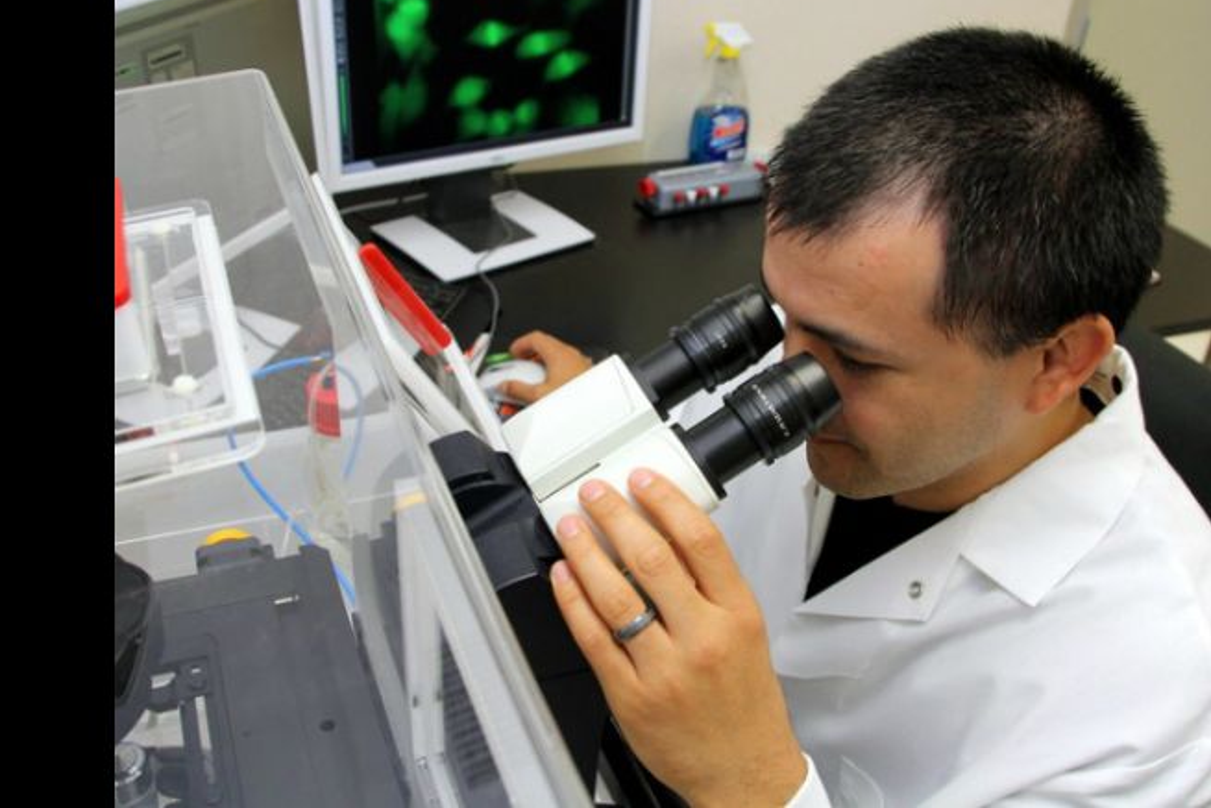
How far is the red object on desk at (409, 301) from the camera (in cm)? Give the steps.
Endpoints: (359, 249), (444, 351)
Real size ≈ 10.1 cm
Apparent size = √((444 − 359)² + (351 − 249)²) = 133 px
Focal length ≈ 1010 px
Distance = focal length × real size / apparent size = 1010 × 10.1 / 133 = 76.7 cm
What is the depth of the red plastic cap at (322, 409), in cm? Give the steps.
Endpoints: (323, 370), (325, 438)
Real size ≈ 5.0 cm
Apparent size = √((325 − 323)² + (438 − 370)²) = 68 px
Distance = focal length × real size / apparent size = 1010 × 5.0 / 68 = 74.3 cm
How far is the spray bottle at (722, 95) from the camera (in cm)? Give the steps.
Endpoints: (728, 21), (716, 162)
Real size ≈ 29.0 cm
Apparent size = √((728 − 716)² + (162 − 21)²) = 142 px
Distance = focal length × real size / apparent size = 1010 × 29.0 / 142 = 206.3 cm
